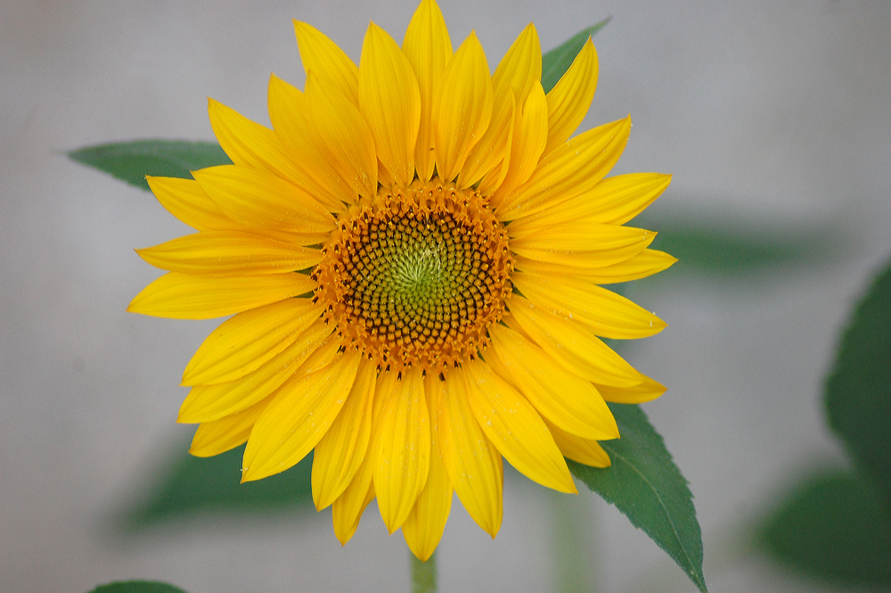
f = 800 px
> What's the biggest dimension of the yellow petal at (432, 492)?
[a] 0.069 metres
[b] 0.152 metres
[c] 0.046 metres
[d] 0.102 metres
c
> Width of the flower disc florets at (417, 275) greater than 0.039 metres?
[a] No
[b] Yes
b
> How far away from the viewer does the flower disc florets at (417, 275) sit?
[a] 0.589 metres
[b] 0.974 metres
[c] 0.357 metres
[d] 0.216 metres
d
